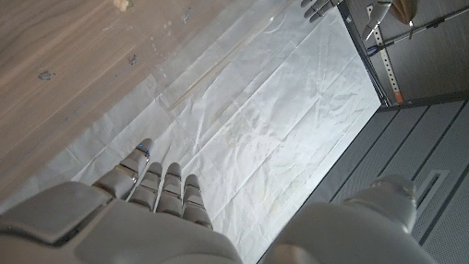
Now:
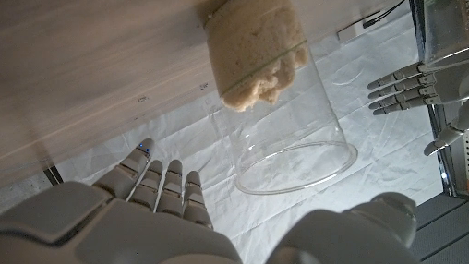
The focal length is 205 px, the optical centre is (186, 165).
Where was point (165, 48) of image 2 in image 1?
out of view
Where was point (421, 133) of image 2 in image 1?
[350, 58]
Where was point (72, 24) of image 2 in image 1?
out of view
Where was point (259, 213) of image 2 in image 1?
[235, 180]
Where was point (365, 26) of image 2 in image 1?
out of view
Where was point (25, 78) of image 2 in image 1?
out of view
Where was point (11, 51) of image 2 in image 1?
out of view
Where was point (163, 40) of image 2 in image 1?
out of view
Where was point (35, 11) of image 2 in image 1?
out of view
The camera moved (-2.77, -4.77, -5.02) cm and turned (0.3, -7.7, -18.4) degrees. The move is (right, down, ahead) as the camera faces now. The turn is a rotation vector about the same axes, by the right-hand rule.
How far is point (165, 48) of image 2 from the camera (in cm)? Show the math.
Same point in image 1: out of view, so can't triangulate
Estimated depth ≈ 16.3 cm
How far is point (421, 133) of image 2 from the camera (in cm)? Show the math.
Same point in image 1: (350, 58)
Lens distortion: small, but non-square pixels can throw off triangulation
Estimated depth ≈ 93.1 cm
